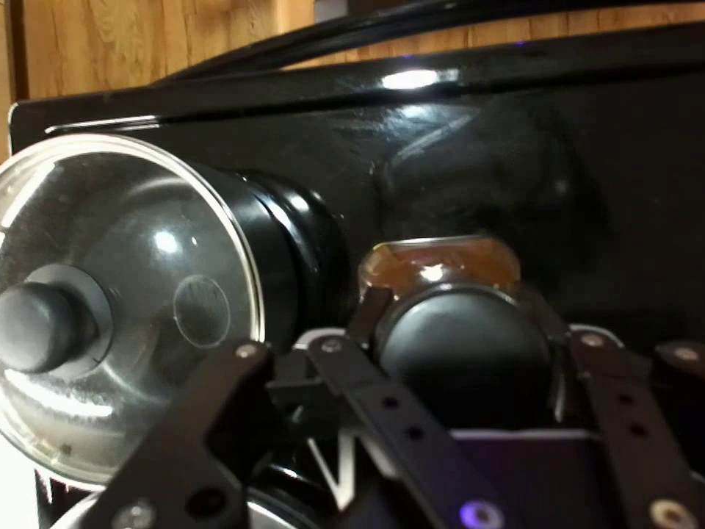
Is the gap between the camera and the black cap at (x=464, y=348) smaller than 80 mm?
A) Yes B) No
-> B) No
Is the gap between the camera and the spot at pixel (x=34, y=444) smaller than 500 mm?
A) Yes B) No
-> A) Yes
Is the gap between the camera and the spot at pixel (x=170, y=476) smaller than 40 mm?
A) No B) Yes
-> A) No
Is the gap between the camera and the spot at pixel (x=326, y=385) smaller than 200 mm?
A) No B) Yes
-> B) Yes
Is the gap between the camera and the spot at pixel (x=446, y=205) smaller than 100 mm?
A) No B) Yes
-> A) No
Is the gap between the camera and the spot at pixel (x=89, y=67) smaller than 590 mm?
A) Yes B) No
-> B) No
